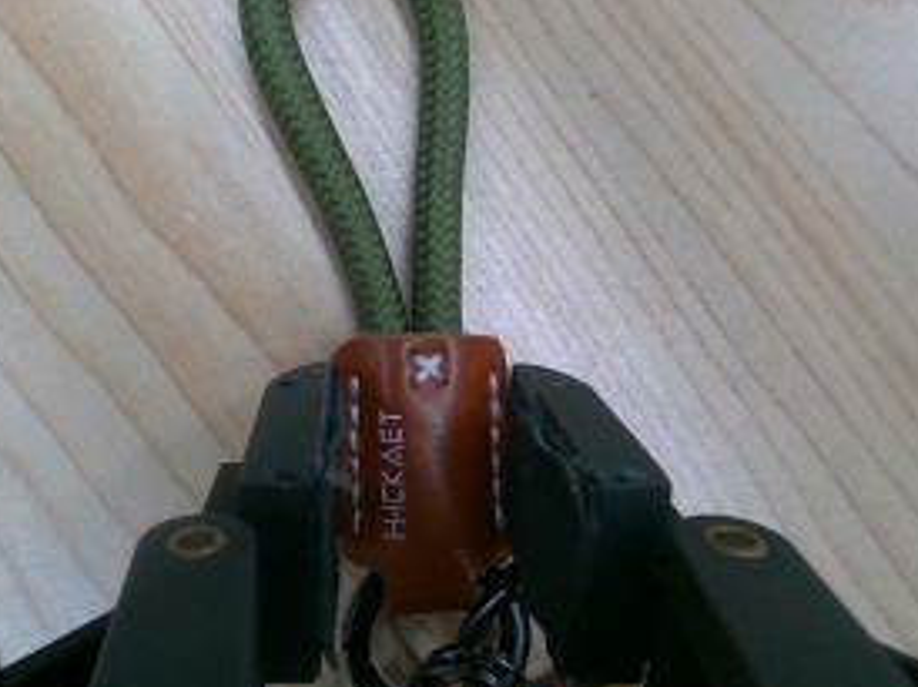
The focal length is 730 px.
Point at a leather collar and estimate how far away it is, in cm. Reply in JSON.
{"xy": [417, 467], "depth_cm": 8.6}
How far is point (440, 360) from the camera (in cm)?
8.4
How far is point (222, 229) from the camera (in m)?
0.110
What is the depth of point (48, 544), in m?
0.111
